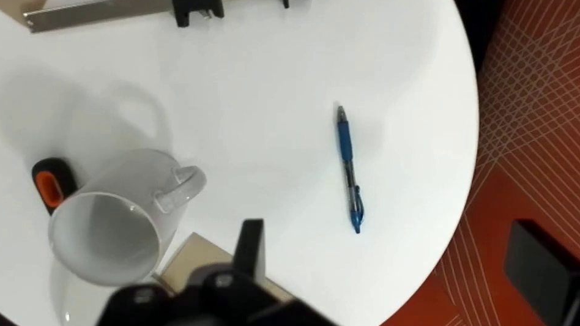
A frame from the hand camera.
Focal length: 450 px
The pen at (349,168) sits 46 centimetres from the camera.
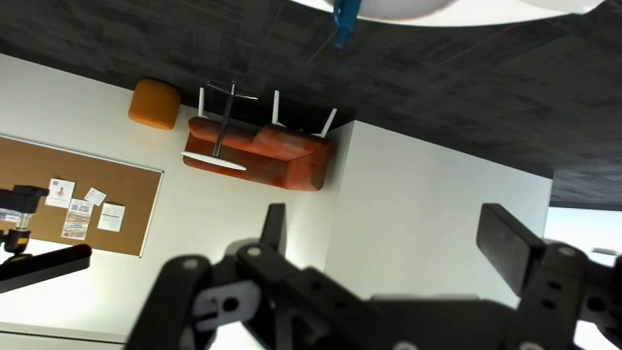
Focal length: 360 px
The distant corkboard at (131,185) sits 441 centimetres from the camera.
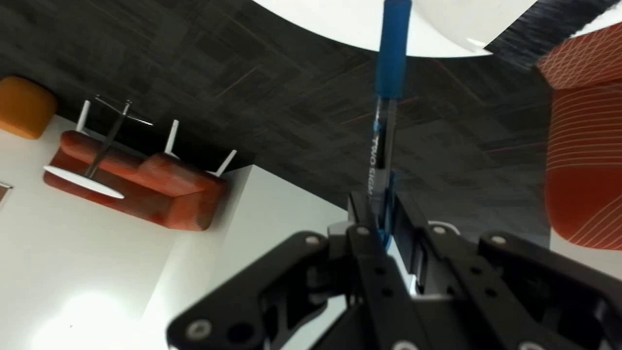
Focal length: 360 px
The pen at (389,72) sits 15 centimetres from the camera.
